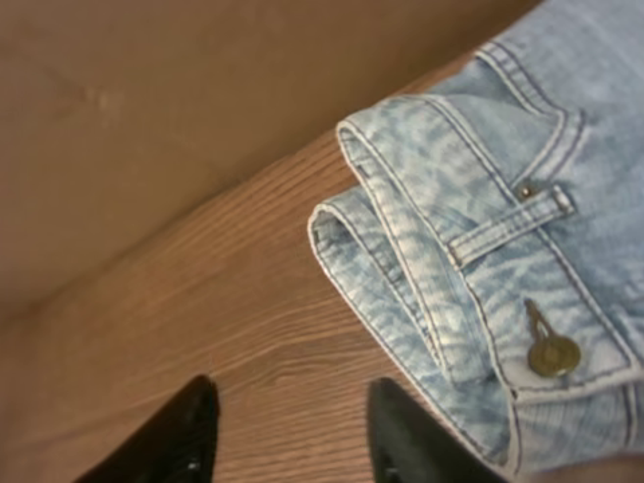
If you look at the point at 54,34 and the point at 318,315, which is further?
the point at 318,315

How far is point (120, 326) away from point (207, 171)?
180 mm

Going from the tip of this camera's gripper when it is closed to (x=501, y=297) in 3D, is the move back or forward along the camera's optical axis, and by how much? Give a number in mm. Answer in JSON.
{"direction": "forward", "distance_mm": 88}

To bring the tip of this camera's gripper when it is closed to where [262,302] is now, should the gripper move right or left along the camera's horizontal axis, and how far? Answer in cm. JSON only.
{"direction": "left", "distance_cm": 3.9}

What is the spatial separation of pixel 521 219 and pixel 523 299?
0.113ft

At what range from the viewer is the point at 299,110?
331 mm

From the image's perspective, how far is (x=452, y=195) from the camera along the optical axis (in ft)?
0.67

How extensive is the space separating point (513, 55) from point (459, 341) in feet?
0.46

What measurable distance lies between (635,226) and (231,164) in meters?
0.28

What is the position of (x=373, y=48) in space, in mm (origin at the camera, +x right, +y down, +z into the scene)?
(35, -131, 298)

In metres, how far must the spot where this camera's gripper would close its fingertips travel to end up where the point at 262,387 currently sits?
0.23

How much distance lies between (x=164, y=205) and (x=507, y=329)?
0.32 metres

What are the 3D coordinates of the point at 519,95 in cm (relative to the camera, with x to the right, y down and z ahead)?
(9.1, -6.8, 20.7)

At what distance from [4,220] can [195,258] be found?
6.49 inches

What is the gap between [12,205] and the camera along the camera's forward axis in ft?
1.12

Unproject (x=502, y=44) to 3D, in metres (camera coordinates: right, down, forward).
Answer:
(0.091, -0.099, 0.225)

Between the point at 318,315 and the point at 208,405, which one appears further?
the point at 318,315

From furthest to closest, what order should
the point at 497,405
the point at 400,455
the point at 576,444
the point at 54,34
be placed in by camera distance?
the point at 54,34, the point at 497,405, the point at 576,444, the point at 400,455

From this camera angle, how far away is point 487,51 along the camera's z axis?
22.6 centimetres

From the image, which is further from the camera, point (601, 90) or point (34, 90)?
point (34, 90)

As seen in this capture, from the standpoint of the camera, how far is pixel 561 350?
15.8 centimetres

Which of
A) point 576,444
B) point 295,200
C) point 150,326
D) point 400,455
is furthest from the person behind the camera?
point 150,326

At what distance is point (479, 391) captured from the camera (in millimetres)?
193

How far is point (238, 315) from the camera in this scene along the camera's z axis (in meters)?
0.34

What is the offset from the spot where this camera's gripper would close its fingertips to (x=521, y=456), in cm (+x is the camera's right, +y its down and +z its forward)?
(7.8, 4.2, 6.5)

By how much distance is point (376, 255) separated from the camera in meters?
0.22

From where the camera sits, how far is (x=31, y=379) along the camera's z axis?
46.9 cm
